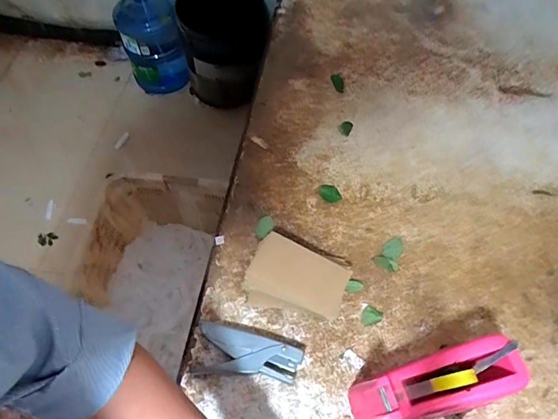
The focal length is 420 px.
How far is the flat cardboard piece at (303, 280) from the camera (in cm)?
63.1
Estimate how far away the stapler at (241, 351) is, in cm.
58.9
